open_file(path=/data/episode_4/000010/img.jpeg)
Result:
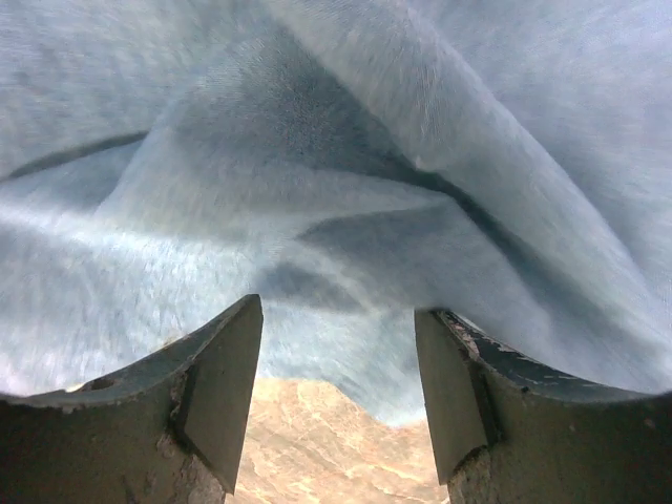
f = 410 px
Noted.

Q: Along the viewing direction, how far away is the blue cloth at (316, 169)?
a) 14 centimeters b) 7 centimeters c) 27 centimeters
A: a) 14 centimeters
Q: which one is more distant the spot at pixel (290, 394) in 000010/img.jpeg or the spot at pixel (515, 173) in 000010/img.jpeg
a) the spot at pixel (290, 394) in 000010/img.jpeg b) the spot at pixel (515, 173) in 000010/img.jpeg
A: a) the spot at pixel (290, 394) in 000010/img.jpeg
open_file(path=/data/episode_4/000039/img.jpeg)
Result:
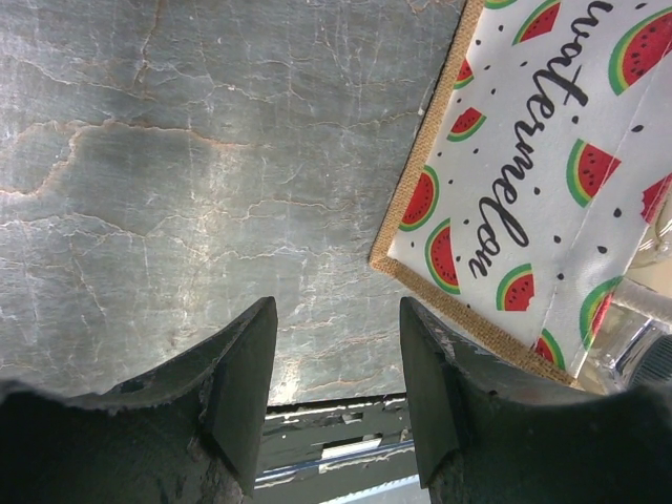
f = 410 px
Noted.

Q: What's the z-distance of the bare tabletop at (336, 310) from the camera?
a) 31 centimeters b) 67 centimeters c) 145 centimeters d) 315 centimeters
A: a) 31 centimeters
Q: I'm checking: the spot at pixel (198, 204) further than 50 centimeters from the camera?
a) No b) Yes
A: a) No
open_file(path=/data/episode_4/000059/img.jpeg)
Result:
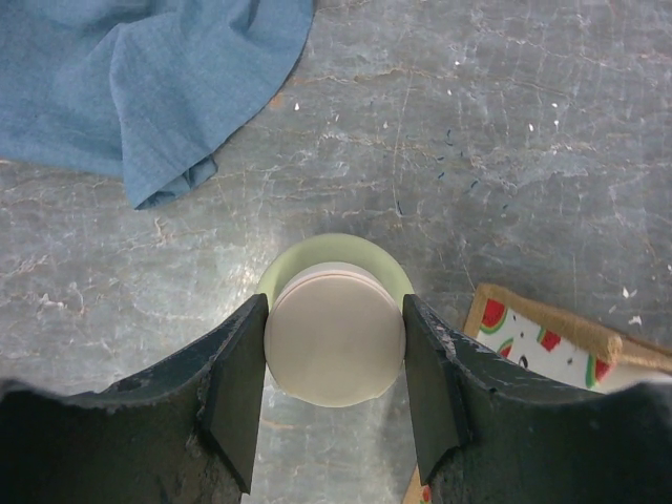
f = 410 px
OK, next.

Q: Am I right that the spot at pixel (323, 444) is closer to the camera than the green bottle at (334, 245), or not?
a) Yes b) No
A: b) No
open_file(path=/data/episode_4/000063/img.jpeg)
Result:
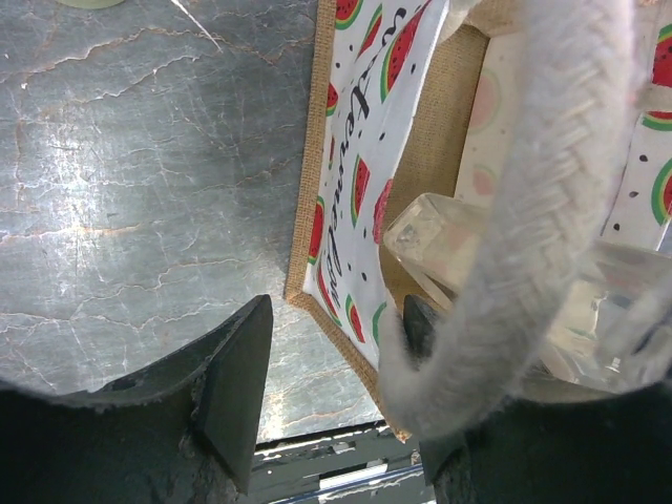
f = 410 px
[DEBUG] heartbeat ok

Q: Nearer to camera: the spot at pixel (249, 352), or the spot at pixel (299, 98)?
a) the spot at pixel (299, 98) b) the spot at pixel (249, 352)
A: b) the spot at pixel (249, 352)
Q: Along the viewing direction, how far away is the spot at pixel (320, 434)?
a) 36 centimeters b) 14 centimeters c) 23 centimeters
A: a) 36 centimeters
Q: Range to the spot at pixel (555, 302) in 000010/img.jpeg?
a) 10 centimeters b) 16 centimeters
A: b) 16 centimeters
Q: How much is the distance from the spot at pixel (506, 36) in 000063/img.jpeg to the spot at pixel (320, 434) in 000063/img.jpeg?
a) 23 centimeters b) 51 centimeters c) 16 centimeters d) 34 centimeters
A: d) 34 centimeters
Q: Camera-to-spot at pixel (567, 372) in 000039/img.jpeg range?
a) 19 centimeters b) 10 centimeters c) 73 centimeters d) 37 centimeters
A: a) 19 centimeters
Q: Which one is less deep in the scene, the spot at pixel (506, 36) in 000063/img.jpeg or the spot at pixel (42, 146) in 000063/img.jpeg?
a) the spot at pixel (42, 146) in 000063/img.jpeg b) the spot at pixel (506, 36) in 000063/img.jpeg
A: a) the spot at pixel (42, 146) in 000063/img.jpeg
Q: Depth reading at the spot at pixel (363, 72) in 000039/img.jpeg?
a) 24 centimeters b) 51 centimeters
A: a) 24 centimeters
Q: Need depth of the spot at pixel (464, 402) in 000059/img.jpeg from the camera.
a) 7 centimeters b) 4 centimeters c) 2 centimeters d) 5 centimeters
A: a) 7 centimeters
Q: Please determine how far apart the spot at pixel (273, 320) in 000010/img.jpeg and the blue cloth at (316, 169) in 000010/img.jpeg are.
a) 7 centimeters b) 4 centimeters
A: a) 7 centimeters
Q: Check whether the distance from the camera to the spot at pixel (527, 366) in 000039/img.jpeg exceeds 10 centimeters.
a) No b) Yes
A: b) Yes
